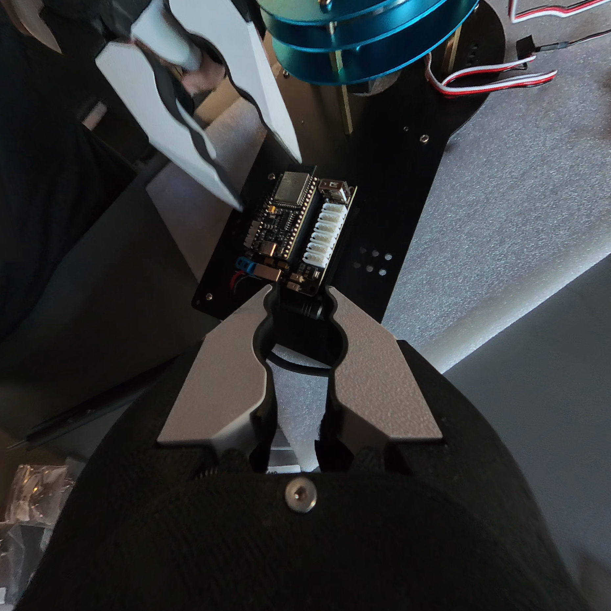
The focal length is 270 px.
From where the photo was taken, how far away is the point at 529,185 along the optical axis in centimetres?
14.9

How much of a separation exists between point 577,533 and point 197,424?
16.6 centimetres

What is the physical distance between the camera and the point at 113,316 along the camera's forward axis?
0.23 metres

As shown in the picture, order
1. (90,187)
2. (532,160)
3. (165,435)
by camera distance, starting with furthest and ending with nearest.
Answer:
(90,187) > (532,160) > (165,435)

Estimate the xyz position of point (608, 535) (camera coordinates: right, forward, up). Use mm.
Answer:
(127, 110, -97)

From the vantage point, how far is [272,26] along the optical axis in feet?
0.48

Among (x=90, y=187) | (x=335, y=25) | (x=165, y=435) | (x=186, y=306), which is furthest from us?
(x=90, y=187)

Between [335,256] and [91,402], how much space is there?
0.21 meters

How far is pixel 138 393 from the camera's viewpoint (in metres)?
0.19

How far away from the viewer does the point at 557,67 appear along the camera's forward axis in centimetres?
16.1

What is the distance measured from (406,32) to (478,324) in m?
0.15

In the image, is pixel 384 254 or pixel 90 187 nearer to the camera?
pixel 384 254

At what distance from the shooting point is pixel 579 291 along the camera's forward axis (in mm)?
134

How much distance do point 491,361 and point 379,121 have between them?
0.547 feet

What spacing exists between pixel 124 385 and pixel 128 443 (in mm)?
164

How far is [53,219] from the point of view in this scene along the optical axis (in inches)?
10.00

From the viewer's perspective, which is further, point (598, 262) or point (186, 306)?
point (186, 306)

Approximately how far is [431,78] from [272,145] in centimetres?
11.2

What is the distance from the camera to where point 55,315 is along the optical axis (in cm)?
25.5

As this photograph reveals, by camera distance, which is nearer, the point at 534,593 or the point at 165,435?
the point at 534,593

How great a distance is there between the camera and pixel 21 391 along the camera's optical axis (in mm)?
244

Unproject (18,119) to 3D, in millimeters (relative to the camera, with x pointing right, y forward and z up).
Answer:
(-235, 220, 151)

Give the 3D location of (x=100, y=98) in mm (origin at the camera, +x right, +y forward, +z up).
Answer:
(-115, 150, 115)
